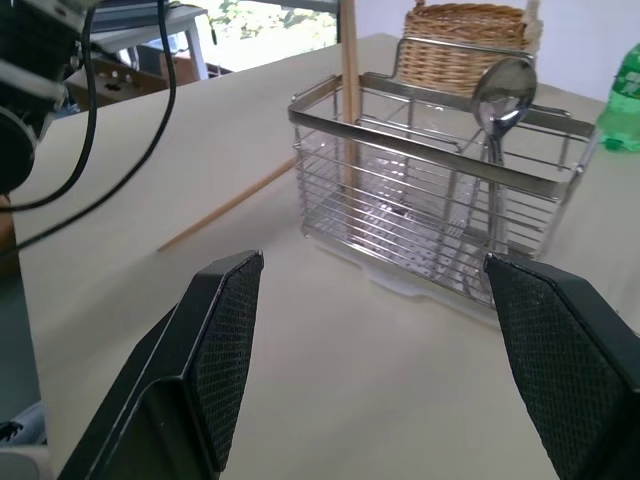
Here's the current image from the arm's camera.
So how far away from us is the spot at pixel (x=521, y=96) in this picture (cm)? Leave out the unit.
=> 24.5
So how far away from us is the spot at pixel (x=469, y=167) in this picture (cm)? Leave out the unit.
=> 23.1
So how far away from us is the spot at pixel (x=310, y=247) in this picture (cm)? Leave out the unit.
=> 38.2
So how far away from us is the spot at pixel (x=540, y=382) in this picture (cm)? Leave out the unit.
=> 7.5
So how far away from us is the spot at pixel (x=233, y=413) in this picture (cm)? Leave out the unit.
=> 7.4
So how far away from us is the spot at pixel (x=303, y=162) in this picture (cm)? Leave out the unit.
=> 33.3
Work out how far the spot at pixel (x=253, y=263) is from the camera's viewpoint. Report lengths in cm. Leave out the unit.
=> 9.4
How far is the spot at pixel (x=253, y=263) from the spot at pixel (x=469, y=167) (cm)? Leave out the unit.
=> 18.0
